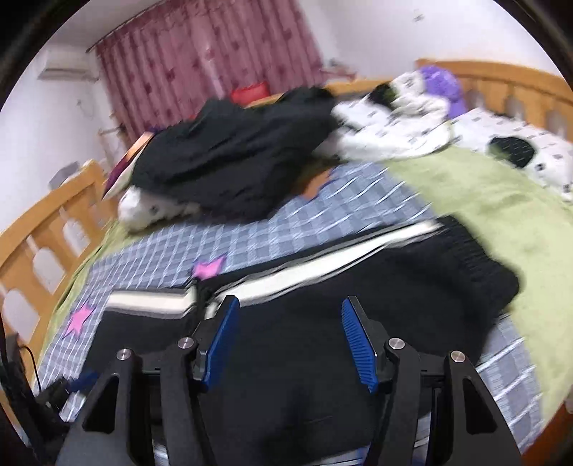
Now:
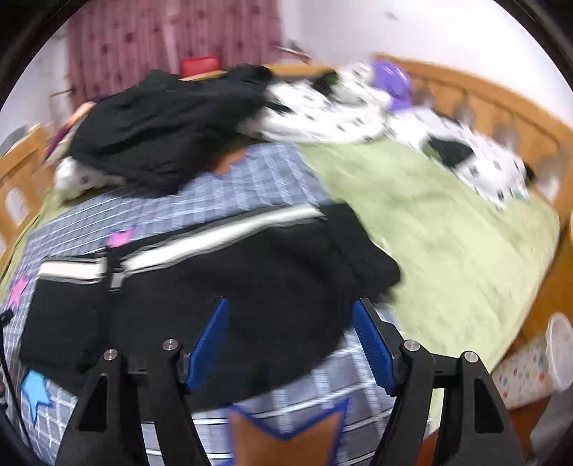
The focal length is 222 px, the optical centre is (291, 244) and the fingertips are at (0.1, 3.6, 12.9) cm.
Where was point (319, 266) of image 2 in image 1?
[449, 284]
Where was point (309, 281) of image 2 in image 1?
[440, 302]
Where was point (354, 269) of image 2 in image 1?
[483, 284]
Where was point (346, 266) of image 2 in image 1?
[476, 282]
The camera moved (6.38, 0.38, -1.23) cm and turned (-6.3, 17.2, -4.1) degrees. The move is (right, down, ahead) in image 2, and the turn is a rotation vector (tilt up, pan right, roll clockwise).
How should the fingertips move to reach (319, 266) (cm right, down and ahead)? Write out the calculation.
In image 1: (449, 284)
Lens distortion: too large to triangulate
Depth ≈ 22.9 cm
Right of the camera = (x - centre x) × depth / focal length = (319 - 291) × 22.9 / 222 = 2.9 cm
Down from the camera = (y - centre y) × depth / focal length = (266 - 244) × 22.9 / 222 = 2.3 cm
Offset = (right, down, depth) - fingertips = (2.9, 2.3, 22.9) - (0.1, 3.6, 12.9) = (2.8, -1.3, 10.0) cm
Between the fingers? no
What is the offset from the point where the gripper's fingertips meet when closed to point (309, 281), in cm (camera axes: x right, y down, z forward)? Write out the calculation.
In image 1: (440, 302)
Lens distortion: too large to triangulate
Depth ≈ 22.6 cm
Right of the camera = (x - centre x) × depth / focal length = (309 - 291) × 22.6 / 222 = 1.8 cm
Down from the camera = (y - centre y) × depth / focal length = (281 - 244) × 22.6 / 222 = 3.8 cm
Offset = (right, down, depth) - fingertips = (1.8, 3.8, 22.6) - (0.1, 3.6, 12.9) = (1.7, 0.2, 9.7) cm
Between the fingers? no
